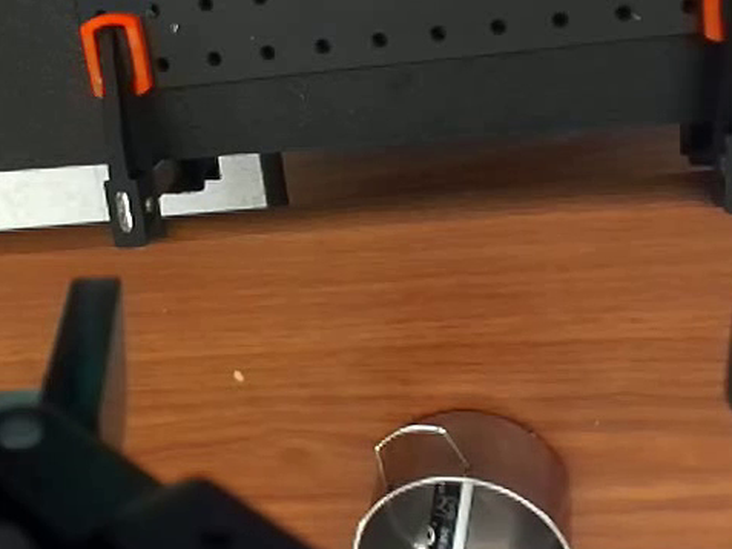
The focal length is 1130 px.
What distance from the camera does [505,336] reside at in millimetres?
535

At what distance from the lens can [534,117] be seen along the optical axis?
0.51 m

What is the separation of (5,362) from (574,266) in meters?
0.30

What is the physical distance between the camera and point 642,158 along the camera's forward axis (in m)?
0.55

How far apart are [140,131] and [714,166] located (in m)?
0.26

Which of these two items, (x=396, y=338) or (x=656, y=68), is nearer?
(x=656, y=68)

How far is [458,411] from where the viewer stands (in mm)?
552

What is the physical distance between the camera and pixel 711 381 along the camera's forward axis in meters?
0.53

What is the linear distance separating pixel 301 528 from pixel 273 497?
0.02 m

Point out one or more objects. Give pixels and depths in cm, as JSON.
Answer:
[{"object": "marker", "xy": [445, 522], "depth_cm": 48.9}, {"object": "cup", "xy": [527, 468], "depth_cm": 51.3}]

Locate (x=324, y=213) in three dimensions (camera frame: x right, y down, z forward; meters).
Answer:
(-0.020, -0.029, 0.537)

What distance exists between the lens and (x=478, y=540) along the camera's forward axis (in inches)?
19.13

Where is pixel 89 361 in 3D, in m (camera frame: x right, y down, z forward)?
(-0.032, 0.010, 0.128)

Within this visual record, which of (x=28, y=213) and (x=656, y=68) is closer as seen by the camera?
(x=656, y=68)

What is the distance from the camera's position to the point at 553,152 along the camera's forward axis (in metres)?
0.55

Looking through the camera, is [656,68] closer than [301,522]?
Yes

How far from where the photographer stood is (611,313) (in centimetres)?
52.3

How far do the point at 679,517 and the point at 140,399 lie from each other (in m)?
0.27
